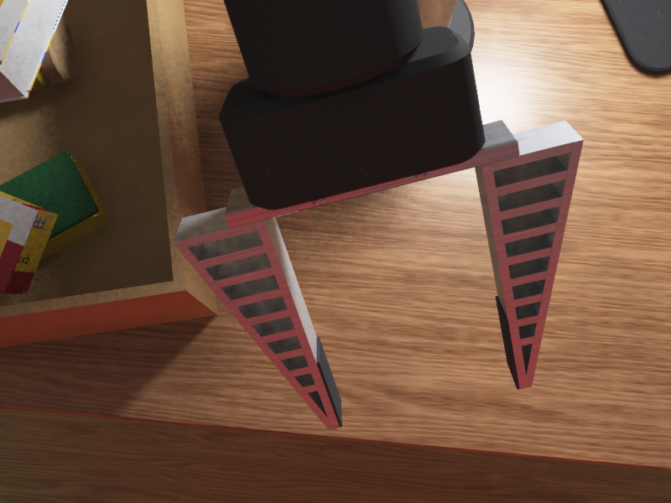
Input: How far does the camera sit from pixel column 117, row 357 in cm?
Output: 56.3 centimeters
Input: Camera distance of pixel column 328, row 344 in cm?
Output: 56.4 centimeters
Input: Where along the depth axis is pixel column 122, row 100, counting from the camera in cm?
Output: 61.4 centimeters
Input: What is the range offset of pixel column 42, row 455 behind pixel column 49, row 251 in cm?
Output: 84.7 centimeters
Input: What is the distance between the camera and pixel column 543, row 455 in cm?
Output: 54.2 centimeters
